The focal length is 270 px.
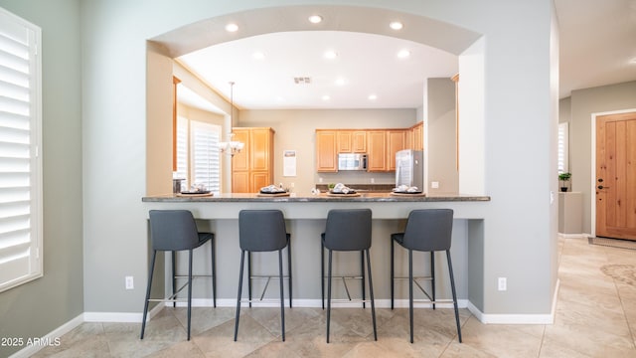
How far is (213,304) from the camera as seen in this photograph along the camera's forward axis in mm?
2617

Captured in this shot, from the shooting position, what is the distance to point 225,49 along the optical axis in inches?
139

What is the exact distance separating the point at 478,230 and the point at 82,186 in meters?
3.46

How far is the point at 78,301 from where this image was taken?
2.31 meters

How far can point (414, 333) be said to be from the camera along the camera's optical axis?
2.19m

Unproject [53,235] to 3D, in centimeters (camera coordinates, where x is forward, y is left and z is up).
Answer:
(210, 204, -43)

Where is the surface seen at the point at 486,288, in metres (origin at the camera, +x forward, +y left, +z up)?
(2.34, -1.45, -0.94)

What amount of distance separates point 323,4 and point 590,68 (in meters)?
4.74

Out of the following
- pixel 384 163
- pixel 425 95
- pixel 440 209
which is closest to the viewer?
pixel 440 209

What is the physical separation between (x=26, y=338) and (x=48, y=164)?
1.23 meters

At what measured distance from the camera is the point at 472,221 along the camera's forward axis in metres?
2.48

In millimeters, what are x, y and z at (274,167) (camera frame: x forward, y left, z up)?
(6723, 1065, 282)

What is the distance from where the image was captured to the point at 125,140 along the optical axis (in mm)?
2369

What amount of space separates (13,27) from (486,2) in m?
3.53

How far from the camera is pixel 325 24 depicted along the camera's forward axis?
2.50 meters

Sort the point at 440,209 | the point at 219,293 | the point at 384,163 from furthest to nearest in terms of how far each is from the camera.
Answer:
the point at 384,163 → the point at 219,293 → the point at 440,209

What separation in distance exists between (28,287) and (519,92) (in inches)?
160

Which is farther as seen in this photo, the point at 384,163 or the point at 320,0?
the point at 384,163

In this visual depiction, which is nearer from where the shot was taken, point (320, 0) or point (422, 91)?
point (320, 0)

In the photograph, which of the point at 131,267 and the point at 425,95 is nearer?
the point at 131,267

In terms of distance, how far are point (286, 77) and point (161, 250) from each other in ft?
11.0

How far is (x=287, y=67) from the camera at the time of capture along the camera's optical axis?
4.11 metres

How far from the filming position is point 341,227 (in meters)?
2.08
